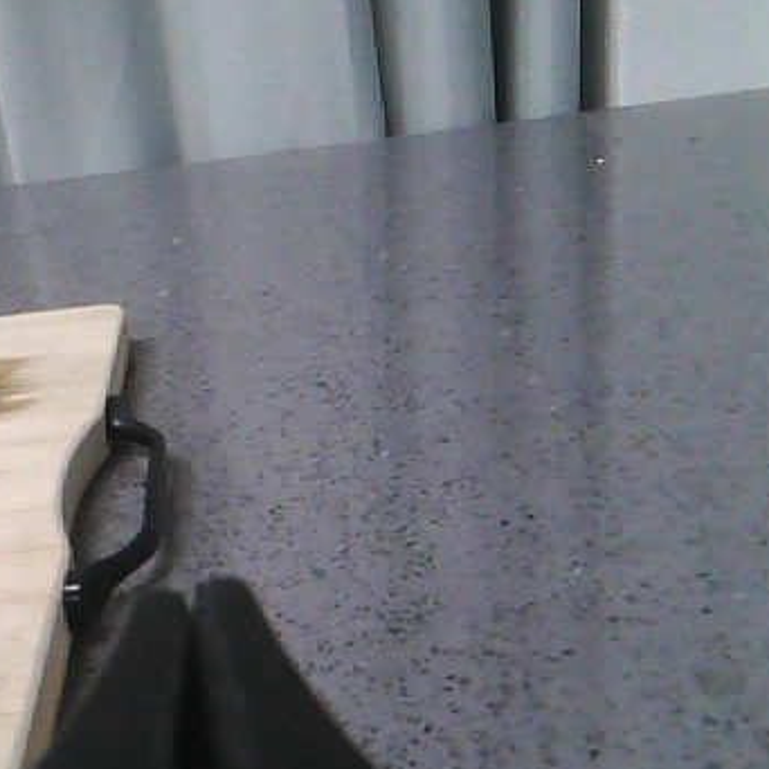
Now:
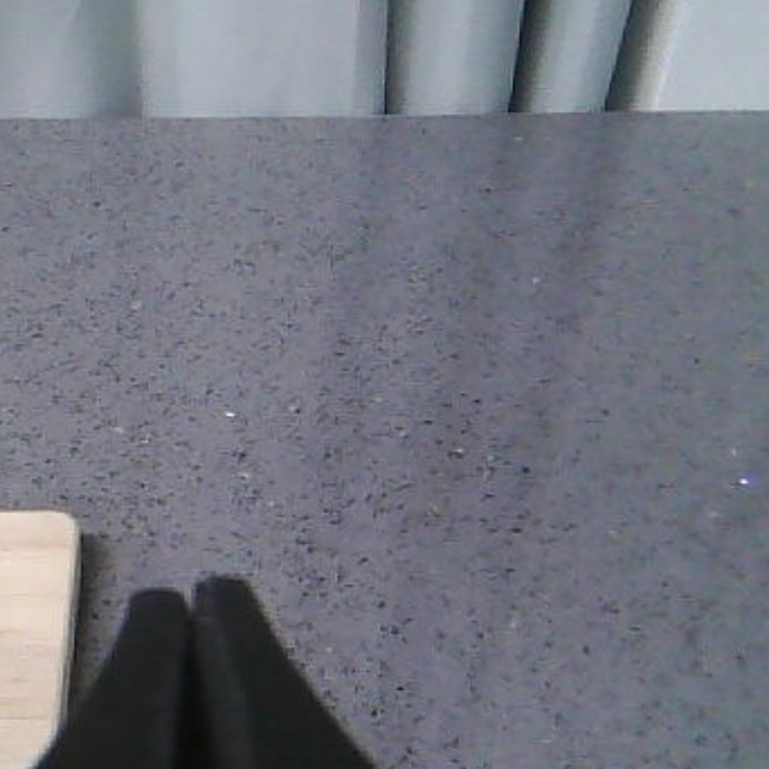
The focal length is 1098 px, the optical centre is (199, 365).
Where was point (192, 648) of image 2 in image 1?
on the gripper
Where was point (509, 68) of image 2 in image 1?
[488, 86]
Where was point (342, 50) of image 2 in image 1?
[342, 82]
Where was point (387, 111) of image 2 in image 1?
[389, 133]
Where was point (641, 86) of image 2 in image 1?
[605, 86]
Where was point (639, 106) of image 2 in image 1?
[607, 104]
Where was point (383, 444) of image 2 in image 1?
[388, 272]
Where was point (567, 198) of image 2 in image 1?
[547, 151]
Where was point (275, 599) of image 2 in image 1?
[295, 347]
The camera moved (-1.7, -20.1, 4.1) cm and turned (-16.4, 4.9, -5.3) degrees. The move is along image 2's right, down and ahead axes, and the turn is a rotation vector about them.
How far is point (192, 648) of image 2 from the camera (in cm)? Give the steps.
Match in image 1: it moves with the camera, so can't triangulate
Depth ≈ 9.8 cm
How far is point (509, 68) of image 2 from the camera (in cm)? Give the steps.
Match in image 1: (488, 86)
Lens distortion: small
Without the rotation = (488, 86) rotated by (16.4, -4.9, 5.3) degrees = (460, -247)
Parallax in y = -247 - 68 = -315 px
Pixels from centre = -247 - 365 = -612 px
Depth = (focal length * move down - pixels from centre * move ahead) / parallax = (1098 * (-20.1) - (-612) * 4.1) / (-315) = (-22069.8 - (-2509.2)) / (-315) = -19560.6 / (-315) = 62.1 cm
